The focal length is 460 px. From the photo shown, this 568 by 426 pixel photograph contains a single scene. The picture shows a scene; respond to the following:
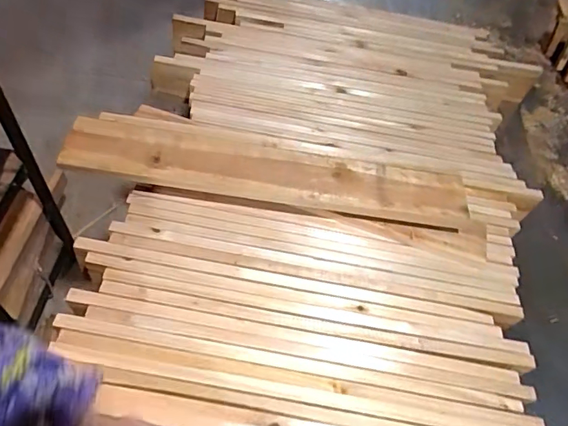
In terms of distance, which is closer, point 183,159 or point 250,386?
point 250,386

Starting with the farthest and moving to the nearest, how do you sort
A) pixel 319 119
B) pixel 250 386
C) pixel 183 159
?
pixel 319 119 → pixel 183 159 → pixel 250 386

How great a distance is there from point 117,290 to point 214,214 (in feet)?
0.474

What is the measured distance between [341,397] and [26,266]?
0.947m

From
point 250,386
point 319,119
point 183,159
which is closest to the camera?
point 250,386

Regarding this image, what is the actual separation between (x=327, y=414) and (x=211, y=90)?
1.558 feet

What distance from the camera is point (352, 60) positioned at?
2.520 feet

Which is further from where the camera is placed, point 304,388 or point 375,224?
point 375,224

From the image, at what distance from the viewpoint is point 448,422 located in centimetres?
46.5

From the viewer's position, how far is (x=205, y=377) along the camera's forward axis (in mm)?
460

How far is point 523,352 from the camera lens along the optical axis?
0.516 m

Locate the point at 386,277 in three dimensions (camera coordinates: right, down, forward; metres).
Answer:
(0.123, 0.078, 0.551)

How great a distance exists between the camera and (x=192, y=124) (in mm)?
627

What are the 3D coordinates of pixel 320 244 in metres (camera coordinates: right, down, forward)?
(0.045, 0.039, 0.569)

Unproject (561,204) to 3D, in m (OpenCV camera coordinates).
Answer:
(0.445, -0.013, 0.737)

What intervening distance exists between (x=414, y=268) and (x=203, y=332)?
26.0cm

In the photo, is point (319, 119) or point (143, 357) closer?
point (143, 357)

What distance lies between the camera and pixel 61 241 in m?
1.234

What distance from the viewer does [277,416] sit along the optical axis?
1.457 ft

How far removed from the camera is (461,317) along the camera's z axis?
0.536 meters

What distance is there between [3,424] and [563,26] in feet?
3.415

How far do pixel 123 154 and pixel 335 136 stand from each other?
29.8 centimetres

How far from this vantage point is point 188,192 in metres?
0.576
